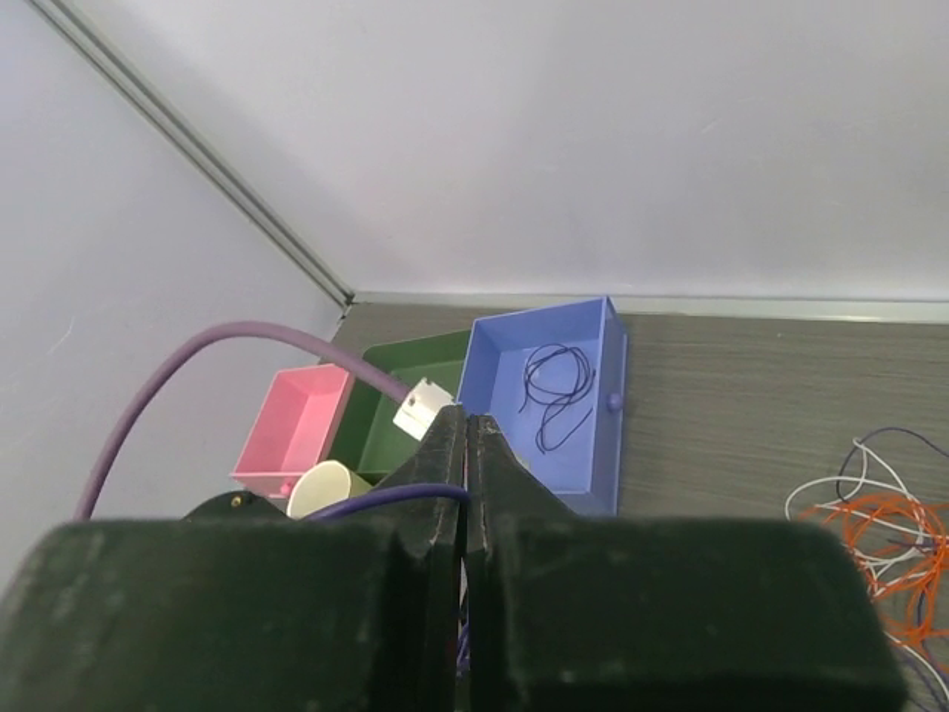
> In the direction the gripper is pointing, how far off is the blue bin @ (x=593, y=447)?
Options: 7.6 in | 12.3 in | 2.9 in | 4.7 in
7.6 in
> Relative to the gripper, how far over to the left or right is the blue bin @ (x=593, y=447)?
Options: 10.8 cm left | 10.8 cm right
10.8 cm right
